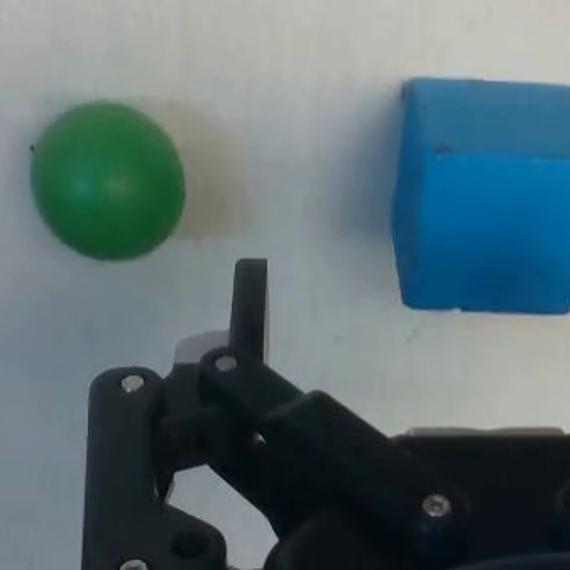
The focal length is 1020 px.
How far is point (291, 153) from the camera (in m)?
0.319
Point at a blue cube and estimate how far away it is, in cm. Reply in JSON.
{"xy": [499, 193], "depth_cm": 27.0}
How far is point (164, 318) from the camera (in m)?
0.358
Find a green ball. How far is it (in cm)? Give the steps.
Pixel: (105, 180)
Edges: (108, 102), (108, 259)
Size in pixels = 259 - 102 = 157 px
Physical size ≈ 4.3 cm
Distance = focal length · physical size / size in pixels = 1020 · 4.3 / 157 = 27.9 cm
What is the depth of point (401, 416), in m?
0.387
